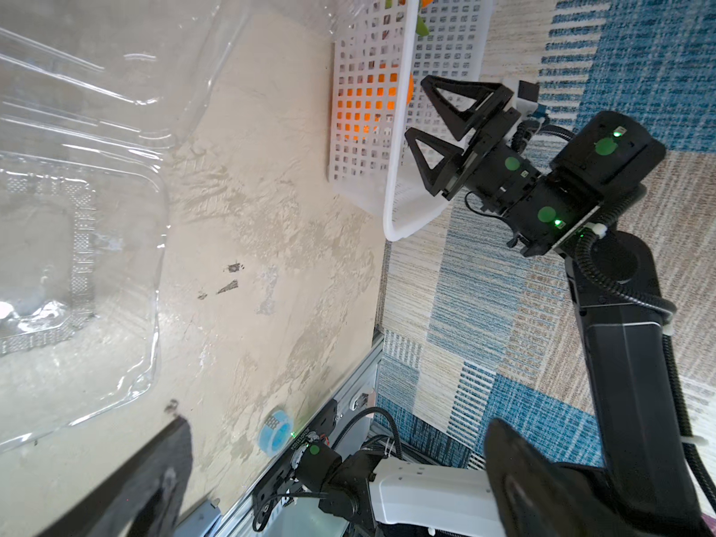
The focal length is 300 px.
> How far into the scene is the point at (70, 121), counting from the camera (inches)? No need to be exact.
6 in
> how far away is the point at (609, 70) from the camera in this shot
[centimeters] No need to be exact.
40 cm
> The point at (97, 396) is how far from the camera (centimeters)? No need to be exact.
21 cm
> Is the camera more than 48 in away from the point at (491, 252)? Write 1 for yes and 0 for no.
0
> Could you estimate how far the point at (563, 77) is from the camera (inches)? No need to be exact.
17 in
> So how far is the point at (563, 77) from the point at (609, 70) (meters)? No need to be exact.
0.05 m
